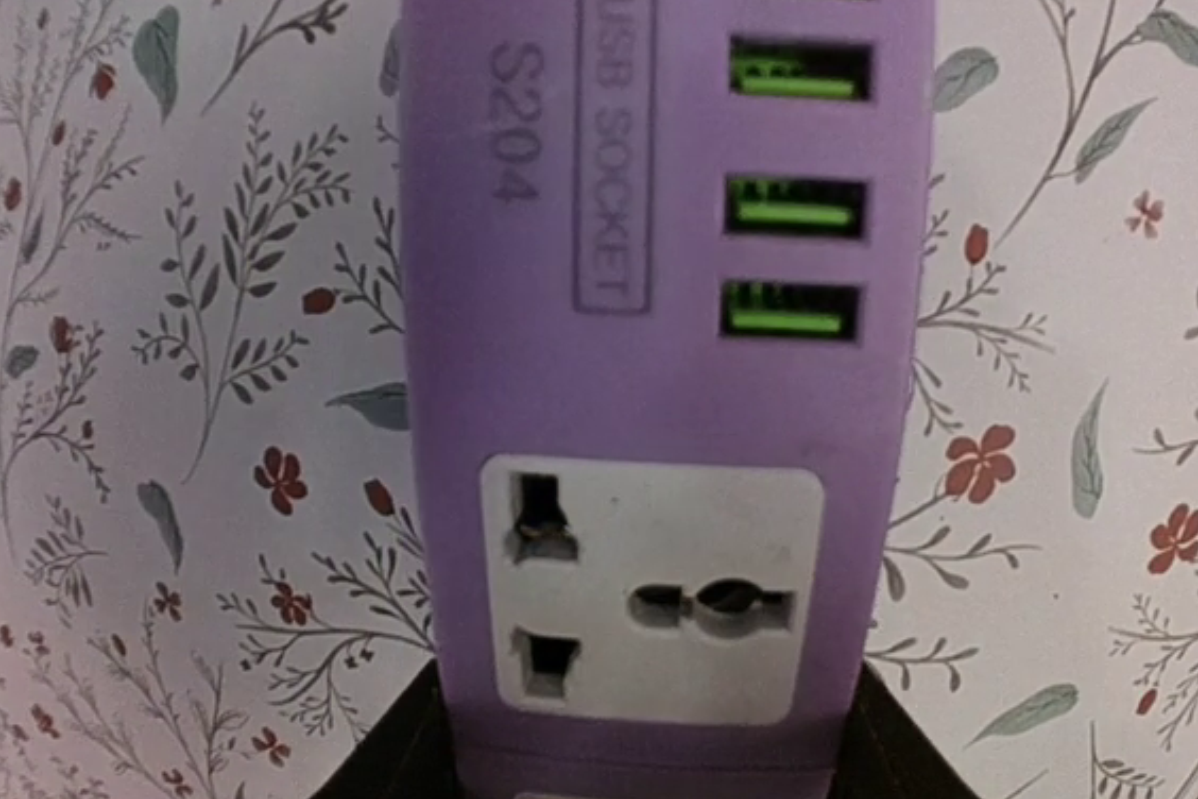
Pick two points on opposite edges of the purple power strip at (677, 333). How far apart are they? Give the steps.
Real size ≈ 4.7 cm
Endpoints: (408, 333), (912, 333)
Size in pixels = 912 - 408 = 504 px
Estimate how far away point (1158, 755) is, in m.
0.146
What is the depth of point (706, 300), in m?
0.063
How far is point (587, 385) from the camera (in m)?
0.066
